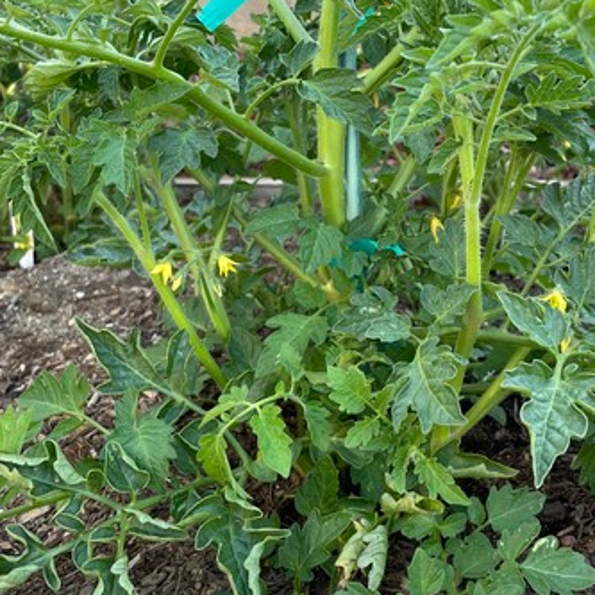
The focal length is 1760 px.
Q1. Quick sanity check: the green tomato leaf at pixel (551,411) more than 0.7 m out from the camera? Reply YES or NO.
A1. YES

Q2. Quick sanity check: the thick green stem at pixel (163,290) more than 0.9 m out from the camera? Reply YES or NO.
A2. YES

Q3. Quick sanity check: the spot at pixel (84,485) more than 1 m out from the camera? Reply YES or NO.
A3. YES

